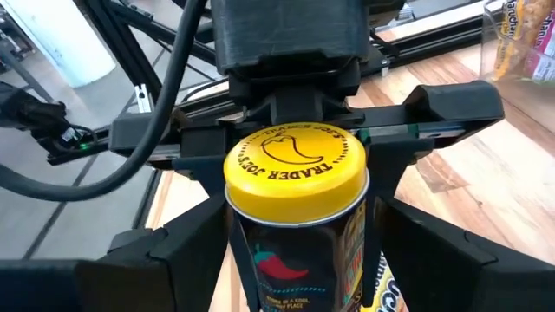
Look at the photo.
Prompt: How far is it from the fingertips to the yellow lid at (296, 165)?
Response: About 2.8 centimeters.

